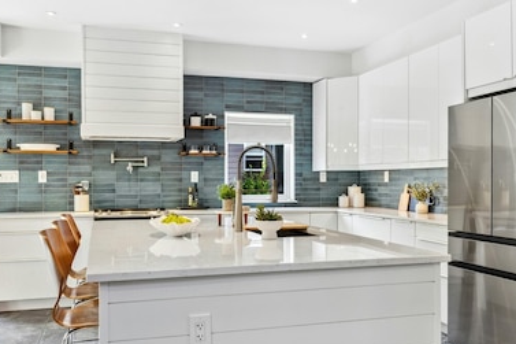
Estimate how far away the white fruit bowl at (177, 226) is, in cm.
285.9
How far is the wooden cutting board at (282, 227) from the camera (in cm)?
325.9
